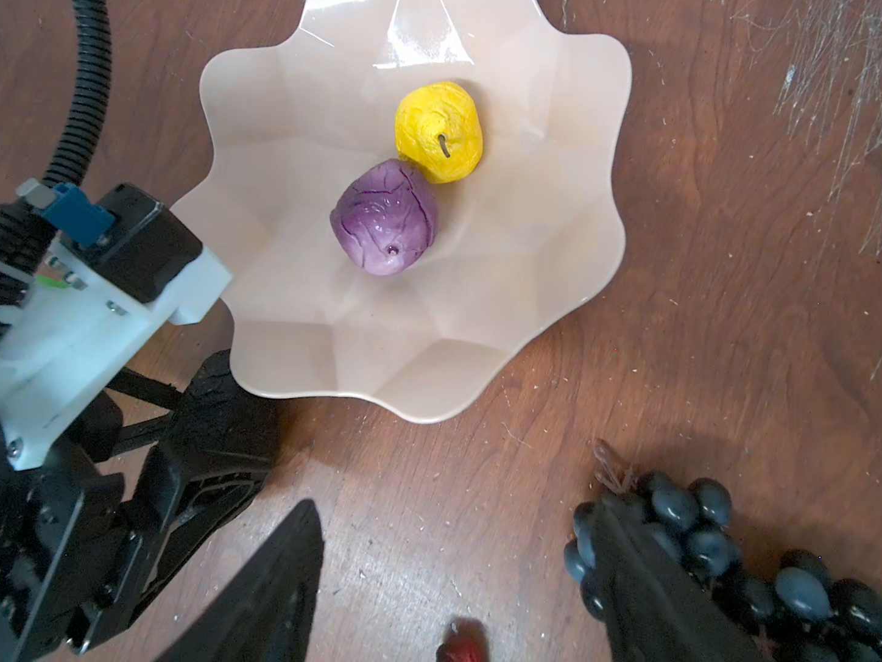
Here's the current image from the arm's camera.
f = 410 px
In a mirror-image copy of this photo, is the lemon to the left or right of the dark grapes at <801, 589>? Answer in JSON.
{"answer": "right"}

If the photo were flipped upside down, which of the dark grapes at <801, 589> or the lemon would end up nearer the bottom edge? Answer in JSON.
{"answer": "the lemon"}

If a crop box centered on the dark grapes at <801, 589> were slid until it was centered on the lemon, would it slide left or right? Answer in JSON.
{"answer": "left"}

